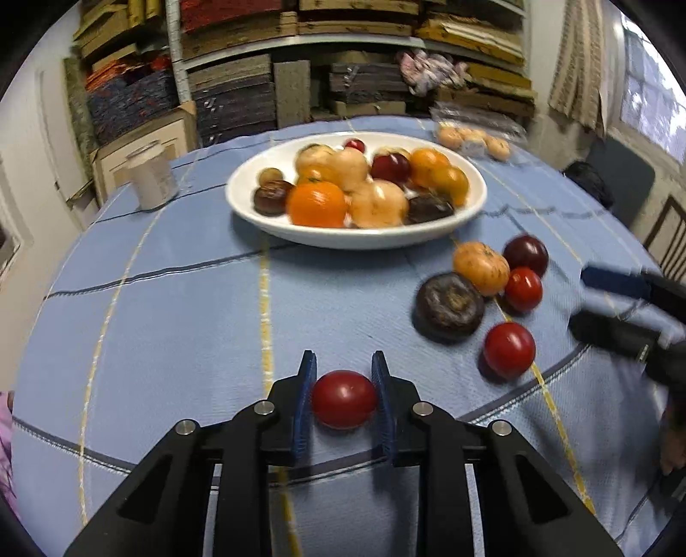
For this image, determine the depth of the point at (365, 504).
Relative to the camera, the point at (365, 504) sits at a depth of 3.6 inches.
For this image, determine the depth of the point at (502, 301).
Relative to the camera, the point at (502, 301) sits at a depth of 6.5 inches.
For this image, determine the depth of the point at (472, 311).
Relative to the camera, the point at (472, 311) sits at a depth of 5.4 inches.
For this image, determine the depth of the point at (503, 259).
Relative to the camera, the point at (503, 259) sits at a depth of 6.1 inches.
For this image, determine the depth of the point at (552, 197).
Relative to the camera, the point at (552, 197) sits at a depth of 11.2 inches.
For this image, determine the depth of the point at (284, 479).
Relative to the camera, the point at (284, 479) sits at a depth of 4.0 inches.
